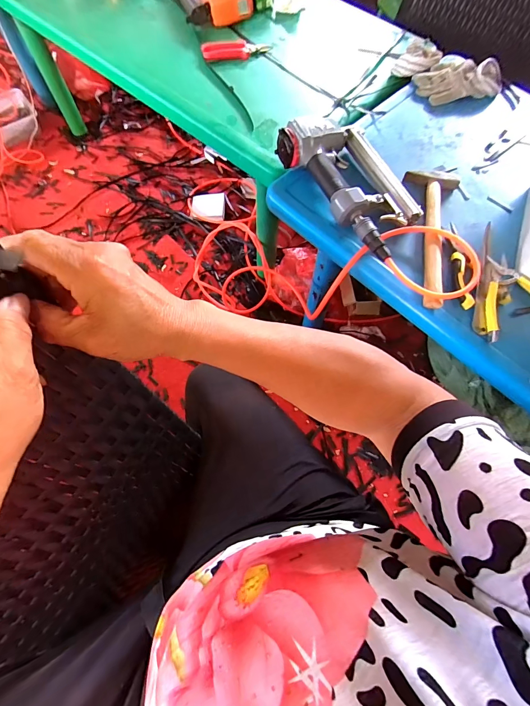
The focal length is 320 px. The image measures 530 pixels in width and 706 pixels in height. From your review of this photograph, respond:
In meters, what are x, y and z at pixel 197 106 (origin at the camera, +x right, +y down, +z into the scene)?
(-0.146, -0.534, 0.696)

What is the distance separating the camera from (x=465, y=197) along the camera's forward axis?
1.917 feet

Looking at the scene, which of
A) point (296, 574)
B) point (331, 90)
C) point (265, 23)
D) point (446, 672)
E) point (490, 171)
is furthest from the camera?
point (265, 23)

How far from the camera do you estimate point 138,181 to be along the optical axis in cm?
128.0

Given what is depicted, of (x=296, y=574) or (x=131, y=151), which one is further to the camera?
(x=131, y=151)

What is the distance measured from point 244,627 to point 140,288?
26.2cm

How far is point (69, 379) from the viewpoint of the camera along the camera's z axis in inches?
10.15

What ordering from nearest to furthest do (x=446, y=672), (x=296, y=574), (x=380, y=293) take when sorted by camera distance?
(x=446, y=672)
(x=296, y=574)
(x=380, y=293)

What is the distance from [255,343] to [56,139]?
1.696 m

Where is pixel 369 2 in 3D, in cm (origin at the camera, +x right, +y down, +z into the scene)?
(48.0, -161.5, 148.1)

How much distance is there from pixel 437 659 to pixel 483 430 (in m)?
0.132

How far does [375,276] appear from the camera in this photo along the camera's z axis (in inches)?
20.37

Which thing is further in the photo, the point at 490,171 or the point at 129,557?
the point at 490,171

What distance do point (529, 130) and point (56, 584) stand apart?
3.580ft

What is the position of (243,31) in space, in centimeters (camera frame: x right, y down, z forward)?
(-5.2, -79.1, 79.2)

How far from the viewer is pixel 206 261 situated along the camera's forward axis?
1.107 m

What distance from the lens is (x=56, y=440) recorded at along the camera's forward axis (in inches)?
10.55

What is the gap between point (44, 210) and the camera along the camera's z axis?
1.209 m

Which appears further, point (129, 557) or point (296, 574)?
point (129, 557)

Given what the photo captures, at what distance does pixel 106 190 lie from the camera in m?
1.241

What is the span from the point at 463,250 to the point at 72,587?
69.4 centimetres

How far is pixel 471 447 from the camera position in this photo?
206 mm

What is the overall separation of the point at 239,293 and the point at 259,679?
0.956 m
